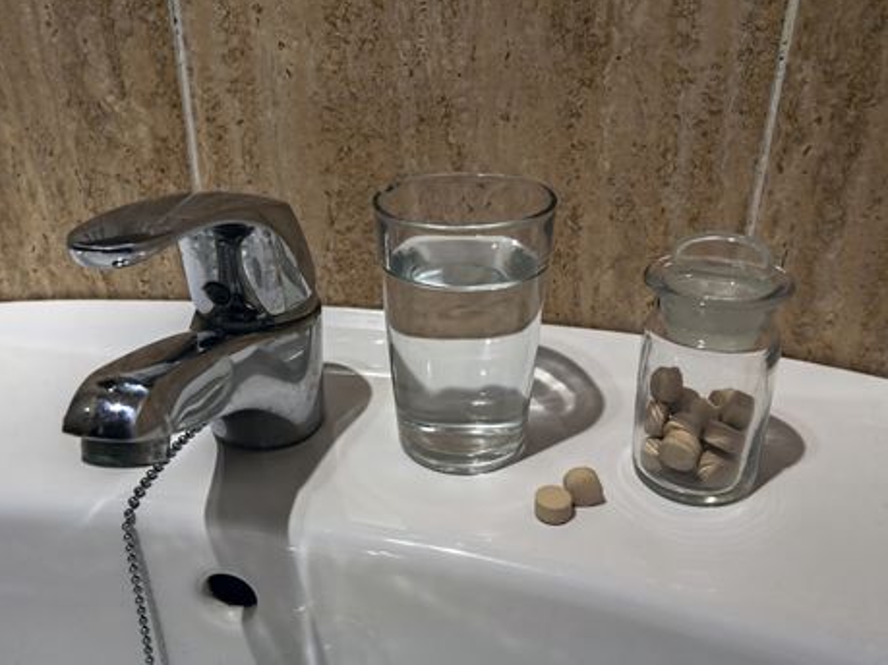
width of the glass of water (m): 0.067
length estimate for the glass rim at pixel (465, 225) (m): 0.074
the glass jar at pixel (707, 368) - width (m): 0.055
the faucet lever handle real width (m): 0.049
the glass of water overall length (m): 0.128
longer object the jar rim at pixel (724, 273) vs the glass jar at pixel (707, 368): glass jar
